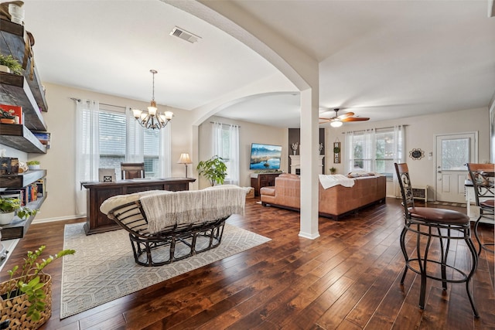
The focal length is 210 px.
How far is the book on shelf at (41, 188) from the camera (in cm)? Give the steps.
Opposite edges: (41, 178), (42, 196)
True size ≈ 24.9 cm
Apparent size = sqrt((42 - 41)^2 + (196 - 178)^2) = 18 px
Distance from the camera = focal length * true size / apparent size = 210 * 24.9 / 18 = 290.5 cm
